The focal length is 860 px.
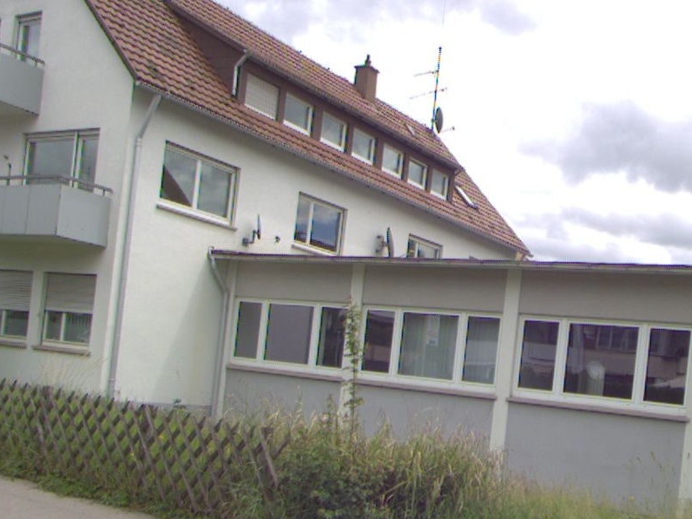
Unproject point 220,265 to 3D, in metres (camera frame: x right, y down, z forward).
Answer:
(-2.76, 0.18, 20.42)

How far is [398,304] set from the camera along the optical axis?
57.2 ft

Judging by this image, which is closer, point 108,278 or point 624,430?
point 624,430

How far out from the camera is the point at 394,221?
84.1 feet

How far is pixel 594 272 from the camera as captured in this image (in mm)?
14878

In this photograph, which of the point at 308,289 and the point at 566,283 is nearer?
the point at 566,283

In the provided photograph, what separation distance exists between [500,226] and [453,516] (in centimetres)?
2548

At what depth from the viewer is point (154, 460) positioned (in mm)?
7583

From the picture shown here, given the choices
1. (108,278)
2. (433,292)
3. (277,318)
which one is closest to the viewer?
(433,292)

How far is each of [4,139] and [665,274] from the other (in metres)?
14.9

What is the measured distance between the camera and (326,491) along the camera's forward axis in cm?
642

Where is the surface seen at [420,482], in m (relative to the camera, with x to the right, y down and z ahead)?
(0.60, 1.73, 6.80)

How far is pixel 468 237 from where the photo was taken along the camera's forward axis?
94.8 feet

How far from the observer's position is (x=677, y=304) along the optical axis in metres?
13.8

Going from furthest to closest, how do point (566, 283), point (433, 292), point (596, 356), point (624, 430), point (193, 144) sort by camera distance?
1. point (596, 356)
2. point (193, 144)
3. point (433, 292)
4. point (566, 283)
5. point (624, 430)

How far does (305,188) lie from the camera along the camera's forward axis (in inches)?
888

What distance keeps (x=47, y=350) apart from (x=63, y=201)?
3.34 m

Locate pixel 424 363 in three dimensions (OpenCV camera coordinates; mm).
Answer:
(1587, 2004, 17265)

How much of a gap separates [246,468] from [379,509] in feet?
3.63

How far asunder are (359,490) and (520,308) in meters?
9.65

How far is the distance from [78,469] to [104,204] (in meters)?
10.8

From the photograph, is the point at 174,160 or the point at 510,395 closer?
the point at 510,395

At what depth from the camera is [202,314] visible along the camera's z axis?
1995 centimetres
